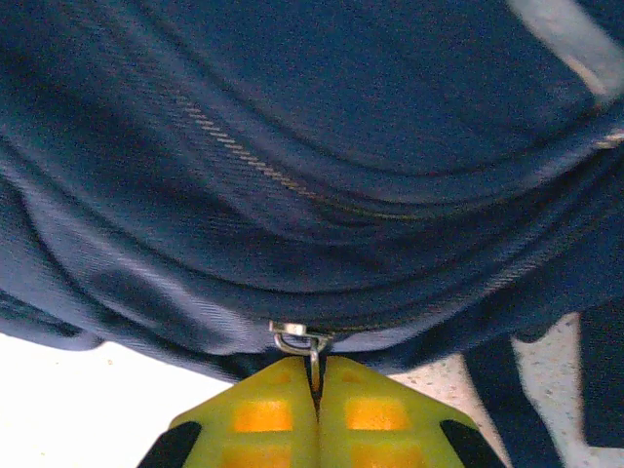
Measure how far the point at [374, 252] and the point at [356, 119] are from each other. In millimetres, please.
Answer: The distance is about 29mm.
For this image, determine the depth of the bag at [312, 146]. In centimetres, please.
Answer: Roughly 7.4cm.
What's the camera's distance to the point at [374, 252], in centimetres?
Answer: 8.5cm.
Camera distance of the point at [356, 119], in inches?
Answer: Roughly 2.9in.
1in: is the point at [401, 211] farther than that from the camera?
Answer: Yes.
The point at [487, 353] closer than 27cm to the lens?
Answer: Yes.
